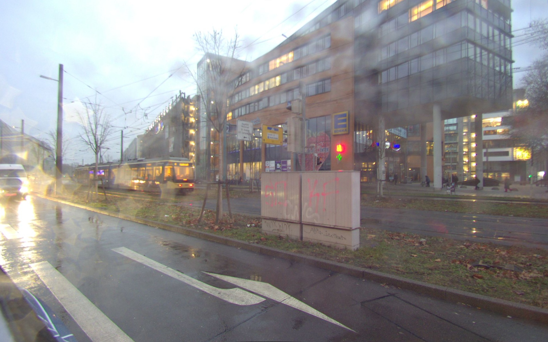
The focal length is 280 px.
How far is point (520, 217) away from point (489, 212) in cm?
132

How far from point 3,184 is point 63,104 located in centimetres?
666

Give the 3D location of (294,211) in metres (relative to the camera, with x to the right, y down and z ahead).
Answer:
(0.53, 0.88, 6.11)

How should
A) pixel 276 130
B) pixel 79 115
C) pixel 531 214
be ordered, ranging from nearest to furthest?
1. pixel 531 214
2. pixel 79 115
3. pixel 276 130

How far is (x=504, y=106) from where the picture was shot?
3418 centimetres

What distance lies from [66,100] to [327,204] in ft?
78.7

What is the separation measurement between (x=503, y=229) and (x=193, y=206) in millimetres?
13137

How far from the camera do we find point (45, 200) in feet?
59.8

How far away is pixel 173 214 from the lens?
35.5ft

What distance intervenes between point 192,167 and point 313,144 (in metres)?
18.1

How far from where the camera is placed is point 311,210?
5.81m

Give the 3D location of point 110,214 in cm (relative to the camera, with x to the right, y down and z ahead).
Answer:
(-585, 159, 1049)

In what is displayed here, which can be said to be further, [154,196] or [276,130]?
[276,130]

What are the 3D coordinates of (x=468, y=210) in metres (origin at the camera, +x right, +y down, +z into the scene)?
(9.70, 1.91, 13.92)

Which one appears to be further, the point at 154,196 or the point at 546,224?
the point at 154,196

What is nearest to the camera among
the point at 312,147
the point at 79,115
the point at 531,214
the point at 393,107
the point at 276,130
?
the point at 312,147

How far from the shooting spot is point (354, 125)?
1688 inches

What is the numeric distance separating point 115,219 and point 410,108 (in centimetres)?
3528

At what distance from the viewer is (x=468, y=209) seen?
14.3m

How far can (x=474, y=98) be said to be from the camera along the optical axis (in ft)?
101

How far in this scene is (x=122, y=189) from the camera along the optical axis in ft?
103

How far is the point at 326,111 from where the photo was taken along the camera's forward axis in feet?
136

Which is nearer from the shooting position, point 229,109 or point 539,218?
point 229,109
